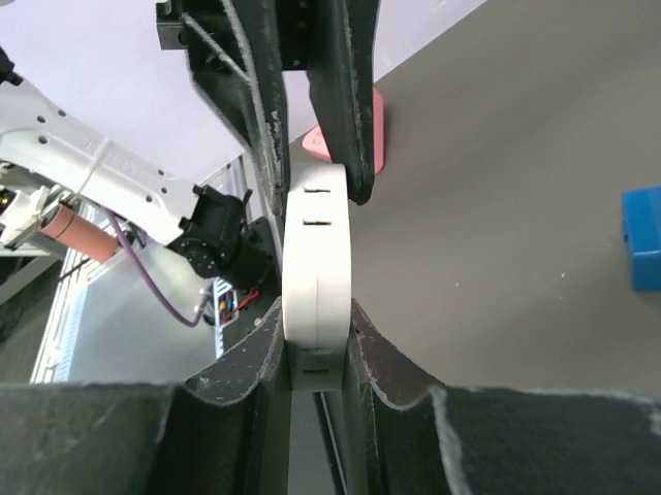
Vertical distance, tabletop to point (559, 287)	0 mm.
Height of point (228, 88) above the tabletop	307 mm.
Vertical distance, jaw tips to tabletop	250 mm.
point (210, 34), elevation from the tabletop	323 mm.
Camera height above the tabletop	362 mm.
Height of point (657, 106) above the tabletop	0 mm.
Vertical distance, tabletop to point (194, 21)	328 mm.
